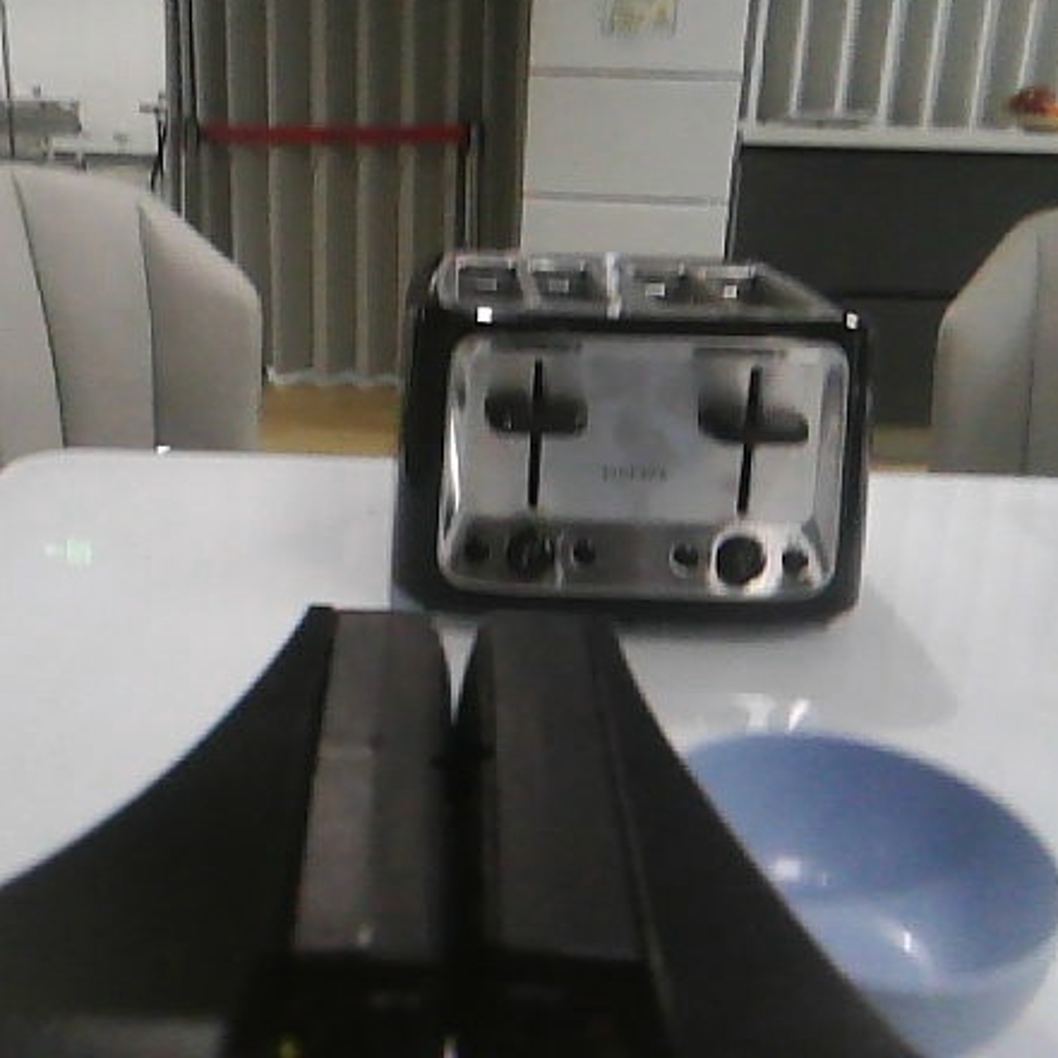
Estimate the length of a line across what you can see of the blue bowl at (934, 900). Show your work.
Real size ≈ 12.9 cm
Edges: (780, 734), (1028, 999)
Size in pixels = √((1028 − 780)² + (999 − 734)²) = 363 px
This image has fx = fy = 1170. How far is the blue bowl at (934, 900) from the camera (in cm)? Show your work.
Distance from the camera = focal length × real size / size in pixels = 1170 × 12.9 / 363 = 41.6 cm
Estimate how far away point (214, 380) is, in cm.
161.6
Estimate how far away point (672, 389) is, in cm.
62.6
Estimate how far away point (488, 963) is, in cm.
7.1
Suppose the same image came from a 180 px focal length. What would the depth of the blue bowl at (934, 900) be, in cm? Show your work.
Distance from the camera = focal length × real size / size in pixels = 180 × 12.9 / 363 = 6.4 cm
